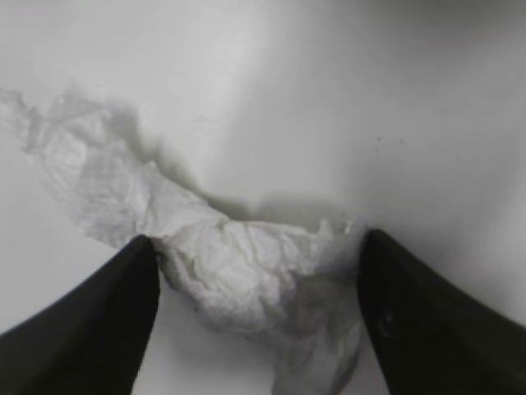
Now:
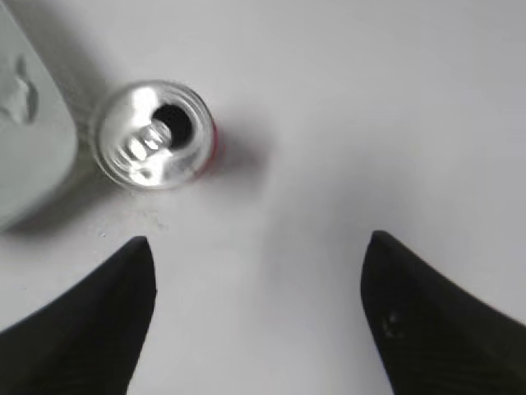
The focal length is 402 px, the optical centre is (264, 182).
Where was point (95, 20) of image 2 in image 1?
out of view
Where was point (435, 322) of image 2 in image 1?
on the gripper
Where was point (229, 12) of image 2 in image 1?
out of view
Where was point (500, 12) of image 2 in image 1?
out of view
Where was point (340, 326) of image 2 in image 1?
out of view
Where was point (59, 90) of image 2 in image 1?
out of view
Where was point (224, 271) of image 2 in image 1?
out of view
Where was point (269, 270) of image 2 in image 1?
out of view
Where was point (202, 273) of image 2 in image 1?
out of view
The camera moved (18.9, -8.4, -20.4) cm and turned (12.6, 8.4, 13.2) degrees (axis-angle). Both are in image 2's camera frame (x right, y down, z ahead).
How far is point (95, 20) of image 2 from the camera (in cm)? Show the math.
Match in image 1: out of view, so can't triangulate
Estimated depth: about 31.4 cm
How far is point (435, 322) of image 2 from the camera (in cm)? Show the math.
Match in image 1: it moves with the camera, so can't triangulate
Estimated depth: about 7.9 cm
